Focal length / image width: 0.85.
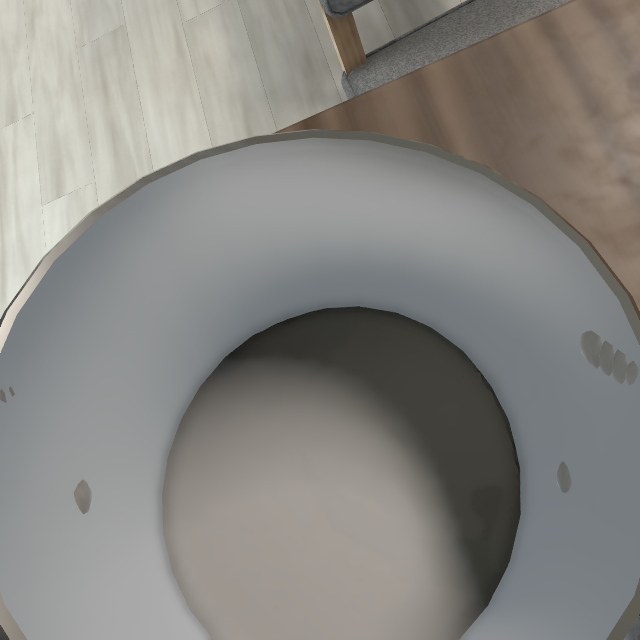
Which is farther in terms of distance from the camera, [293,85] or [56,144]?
[56,144]

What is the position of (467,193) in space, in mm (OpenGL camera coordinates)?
(36, 31, -136)

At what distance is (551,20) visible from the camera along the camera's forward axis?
0.43 m

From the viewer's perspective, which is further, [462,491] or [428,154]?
[462,491]

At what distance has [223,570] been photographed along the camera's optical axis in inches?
7.24

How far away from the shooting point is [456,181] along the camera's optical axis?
13.5 centimetres

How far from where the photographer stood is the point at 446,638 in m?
0.16

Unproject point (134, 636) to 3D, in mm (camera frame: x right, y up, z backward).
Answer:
(-41, -71, -123)

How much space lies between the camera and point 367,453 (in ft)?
0.60

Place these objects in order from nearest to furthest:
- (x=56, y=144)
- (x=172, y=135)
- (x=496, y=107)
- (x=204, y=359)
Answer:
(x=204, y=359), (x=496, y=107), (x=172, y=135), (x=56, y=144)

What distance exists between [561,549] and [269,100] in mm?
1490

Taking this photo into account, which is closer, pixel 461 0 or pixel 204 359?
pixel 204 359

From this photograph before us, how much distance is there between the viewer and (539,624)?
11.1 centimetres

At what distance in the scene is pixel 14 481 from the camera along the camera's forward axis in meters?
0.11

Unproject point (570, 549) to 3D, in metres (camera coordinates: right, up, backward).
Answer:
(0.055, -0.050, -0.120)

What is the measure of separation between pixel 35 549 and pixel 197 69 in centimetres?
167.4

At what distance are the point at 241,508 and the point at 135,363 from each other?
2.50 inches

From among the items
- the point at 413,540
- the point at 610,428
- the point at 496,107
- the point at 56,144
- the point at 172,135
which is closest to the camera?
the point at 610,428

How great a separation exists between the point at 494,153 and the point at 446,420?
0.29 metres

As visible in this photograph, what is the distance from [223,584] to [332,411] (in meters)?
0.07

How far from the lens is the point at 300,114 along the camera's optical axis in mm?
1417

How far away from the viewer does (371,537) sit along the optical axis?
0.572ft

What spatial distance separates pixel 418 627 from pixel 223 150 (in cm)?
14.5
